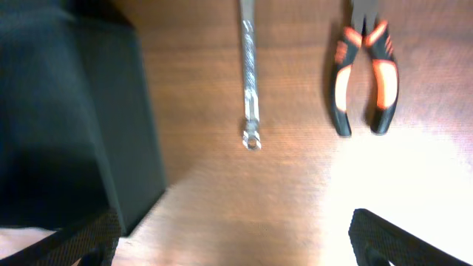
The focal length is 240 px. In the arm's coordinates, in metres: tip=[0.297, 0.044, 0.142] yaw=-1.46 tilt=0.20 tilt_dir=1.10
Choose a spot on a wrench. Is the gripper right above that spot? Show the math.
Wrench: pixel (252, 142)
Where the gripper would land: (260, 119)
Offset right in the image ≈ -0.007 m
Offset up in the image ≈ -0.025 m
Image right, in the arm's axes = (cos(yaw), sin(yaw)) = (cos(-1.46), sin(-1.46)) = (0.111, -0.994)
Image up, in the arm's axes = (-sin(yaw), cos(yaw)) = (0.994, 0.111)
Move = offset right × image right + offset up × image up = -0.007 × (0.111, -0.994) + (-0.025) × (0.994, 0.111) = (-0.026, 0.004) m
Goal = tip + move = (0.297, 0.044) + (-0.026, 0.004) = (0.271, 0.048) m
Length of the move = √((-0.026)² + 0.004²) = 0.026 m
Lined up (within 0.02 m)? 0.026 ≥ 0.02, so no
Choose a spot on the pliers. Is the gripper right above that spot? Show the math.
Pliers: pixel (377, 43)
Where the gripper would land: (260, 119)
Offset right in the image ≈ 0.089 m
Offset up in the image ≈ 0.072 m
Image right, in the arm's axes = (cos(yaw), sin(yaw)) = (cos(-1.46), sin(-1.46)) = (0.111, -0.994)
Image up, in the arm's axes = (-sin(yaw), cos(yaw)) = (0.994, 0.111)
Move = offset right × image right + offset up × image up = 0.089 × (0.111, -0.994) + 0.072 × (0.994, 0.111) = (0.081, -0.080) m
Goal = tip + move = (0.297, 0.044) + (0.081, -0.080) = (0.378, -0.036) m
Length of the move = √(0.081² + (-0.080)²) = 0.114 m
Lined up (within 0.02 m)? 0.114 ≥ 0.02, so no
